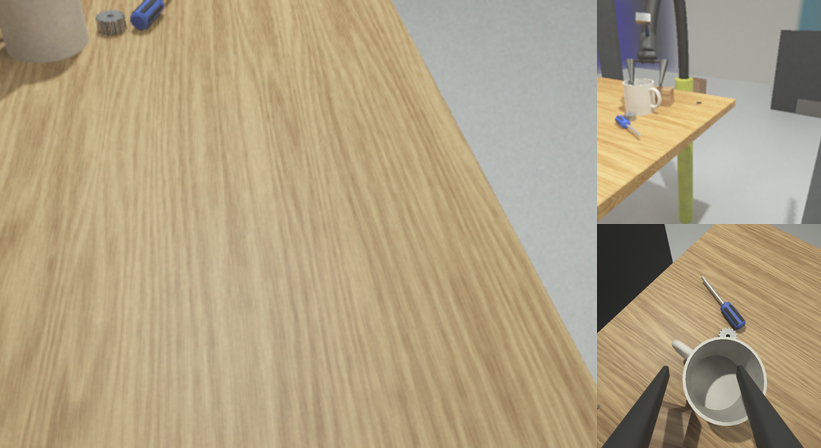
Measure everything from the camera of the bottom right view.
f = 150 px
Question: To line the hand up with the screwdriver at (728, 309), how far left or right, and how far up or down, in cm? Round it.
Answer: right by 4 / up by 3

Question: What forward distance along the approach axis separates the fingertips from the gear at (728, 333), in cm? Round it.
Answer: 10

Question: Sideways distance, fingertips to the gear at (728, 333), in cm? Round it.
Answer: right by 4

Question: How far to go forward till I'm level with the screwdriver at (728, 309), in cm? Round it.
Answer: 12

